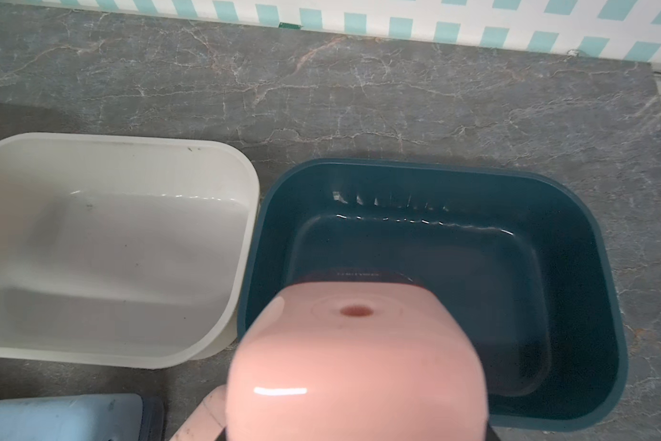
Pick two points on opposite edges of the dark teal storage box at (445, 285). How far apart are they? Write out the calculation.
True size ~ 24.8 cm
Edges: (252, 245), (621, 322)
Size in pixels = sqrt((621 - 252)**2 + (322 - 245)**2) = 377 px
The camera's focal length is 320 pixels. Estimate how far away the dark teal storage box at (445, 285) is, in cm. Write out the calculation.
Depth = focal length * true size / size in pixels = 320 * 24.8 / 377 = 21.1 cm
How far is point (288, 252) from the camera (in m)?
0.282
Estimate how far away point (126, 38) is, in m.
0.408
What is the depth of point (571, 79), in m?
0.370
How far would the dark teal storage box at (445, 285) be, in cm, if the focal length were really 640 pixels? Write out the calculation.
Depth = focal length * true size / size in pixels = 640 * 24.8 / 377 = 42.1 cm
